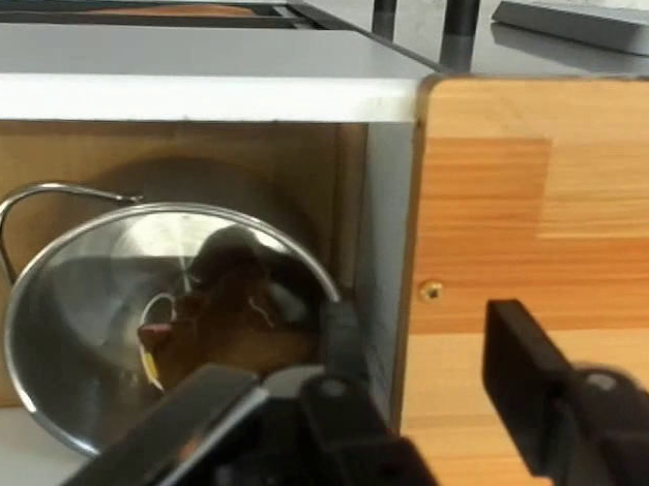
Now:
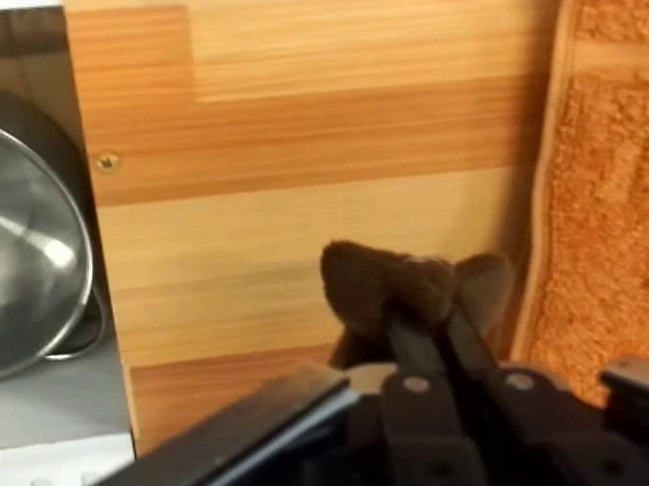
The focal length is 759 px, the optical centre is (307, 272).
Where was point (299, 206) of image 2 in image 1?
[611, 348]
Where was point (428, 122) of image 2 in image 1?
out of view
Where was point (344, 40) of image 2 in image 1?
out of view
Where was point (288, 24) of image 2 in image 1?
[648, 166]
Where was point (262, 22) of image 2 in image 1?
[623, 162]
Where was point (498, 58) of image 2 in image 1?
out of view
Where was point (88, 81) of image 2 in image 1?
[432, 208]
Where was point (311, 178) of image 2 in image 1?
[630, 321]
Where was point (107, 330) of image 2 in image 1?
hidden
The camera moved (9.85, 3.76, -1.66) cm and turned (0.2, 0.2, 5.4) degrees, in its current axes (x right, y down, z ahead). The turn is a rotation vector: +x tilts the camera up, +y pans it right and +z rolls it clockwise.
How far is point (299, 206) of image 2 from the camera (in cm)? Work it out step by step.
Same point in image 1: (611, 348)
Lens distortion: small
With the camera's turn undone = (611, 348) rotated by (-0.2, -0.2, -5.4) degrees = (614, 322)
Disparity in x = 614 - 299 = 315 px
Pixels from centre = 614 - 307 = 307 px
Depth = (focal length × move right - pixels from centre × move ahead) / disparity = (759 × 9.85 - 307 × (-1.66)) / 315 = (7476.15 - (-509.62)) / 315 = 7985.77 / 315 = 25.4 cm
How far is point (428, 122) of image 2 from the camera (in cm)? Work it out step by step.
Same point in image 1: out of view, so can't triangulate
Depth by eye ≈ 25.0 cm
